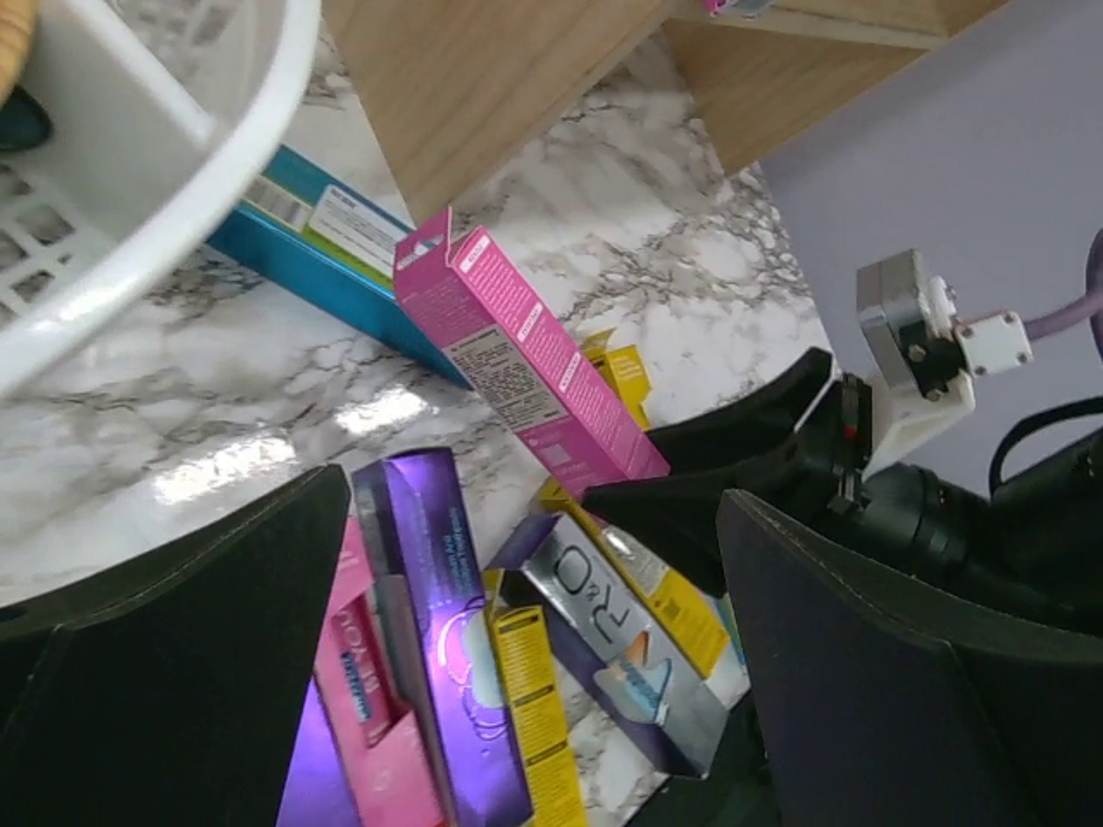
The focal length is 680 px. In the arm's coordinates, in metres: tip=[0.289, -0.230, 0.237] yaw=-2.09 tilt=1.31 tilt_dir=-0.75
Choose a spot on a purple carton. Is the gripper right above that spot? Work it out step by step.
Purple carton: at (411, 512)
Going straight down, the gripper lands at: (234, 590)
Error right in the picture ~ 0.062 m
Error up in the picture ~ 0.037 m
Picture right, in the arm's axes = (cos(yaw), sin(yaw)) = (cos(-2.09), sin(-2.09)) = (-0.496, -0.868)
Picture up, in the arm's axes = (-sin(yaw), cos(yaw)) = (0.868, -0.496)
Move = error right * picture right + error up * picture up = 0.062 * (-0.496, -0.868) + 0.037 * (0.868, -0.496) = (0.001, -0.072) m
Goal = tip + move = (0.289, -0.230) + (0.001, -0.072) = (0.290, -0.302) m
Distance to move = sqrt(0.001**2 + (-0.072)**2) = 0.072 m
Lined up (within 0.02 m)? 0.072 >= 0.02, so no
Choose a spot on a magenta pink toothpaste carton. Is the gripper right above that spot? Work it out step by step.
Magenta pink toothpaste carton: at (461, 292)
Going straight down, the gripper lands at: (234, 590)
Error right in the picture ~ 0.034 m
Error up in the picture ~ 0.108 m
Picture right, in the arm's axes = (cos(yaw), sin(yaw)) = (cos(-2.09), sin(-2.09)) = (-0.496, -0.868)
Picture up, in the arm's axes = (-sin(yaw), cos(yaw)) = (0.868, -0.496)
Move = error right * picture right + error up * picture up = 0.034 * (-0.496, -0.868) + 0.108 * (0.868, -0.496) = (0.077, -0.083) m
Goal = tip + move = (0.289, -0.230) + (0.077, -0.083) = (0.366, -0.313) m
Distance to move = sqrt(0.077**2 + (-0.083)**2) = 0.113 m
Lined up (within 0.02 m)? 0.113 >= 0.02, so no
